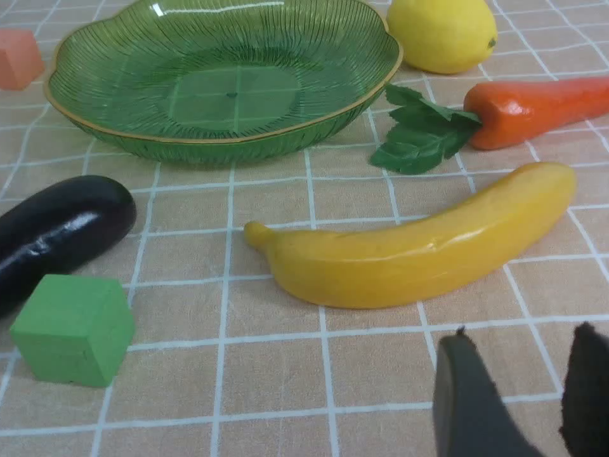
| depth at the banana @ (419,248) (inches) | 10 |
| closer one (the spot at pixel (520,162), the spot at pixel (304,309)) | spot at pixel (304,309) |
| additional distance the spot at pixel (266,178) beyond the spot at pixel (534,289) (inches) | 3 |
| the spot at pixel (122,66) depth (from camera) (inches) | 18 |
| range to the spot at pixel (24,152) (inches) | 16 |
| the spot at pixel (48,169) z-depth (inches) | 15 |
| Euclidean the spot at pixel (266,178)–the banana @ (419,248) (inches) | 5 |
